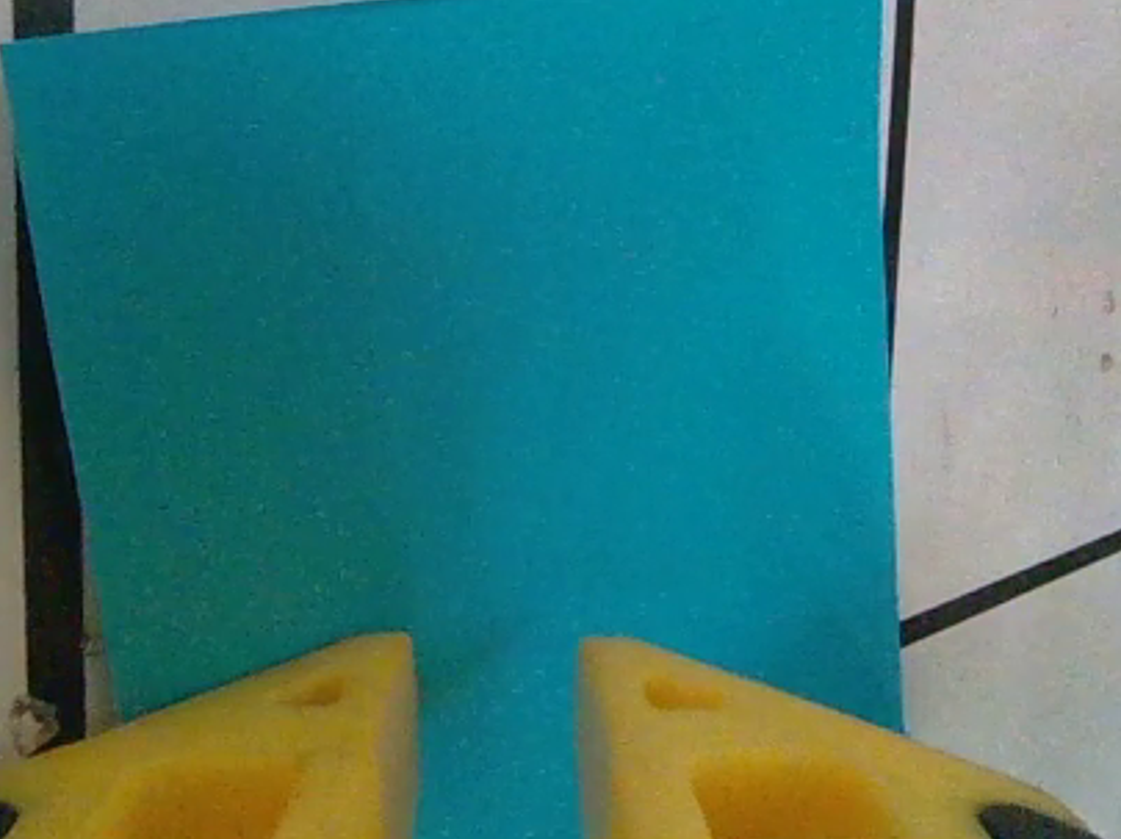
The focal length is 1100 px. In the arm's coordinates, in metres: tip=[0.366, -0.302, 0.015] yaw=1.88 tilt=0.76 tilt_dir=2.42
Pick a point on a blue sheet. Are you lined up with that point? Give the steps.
Blue sheet: at (469, 308)
Where the gripper would land if lowered straight down: (465, 674)
Offset right in the picture ≈ 0.000 m
Offset up in the picture ≈ 0.033 m
Picture right, in the arm's axes = (cos(yaw), sin(yaw)) = (cos(1.88), sin(1.88)) = (-0.304, 0.953)
Picture up, in the arm's axes = (-sin(yaw), cos(yaw)) = (-0.953, -0.304)
Move = offset right * picture right + offset up * picture up = 0.000 * (-0.304, 0.953) + 0.033 * (-0.953, -0.304) = (-0.031, -0.010) m
Goal = tip + move = (0.366, -0.302) + (-0.031, -0.010) = (0.335, -0.312) m
Length of the move = sqrt((-0.031)^2 + (-0.010)^2) = 0.033 m
Lined up (within 0.02 m)? 0.033 >= 0.02, so no
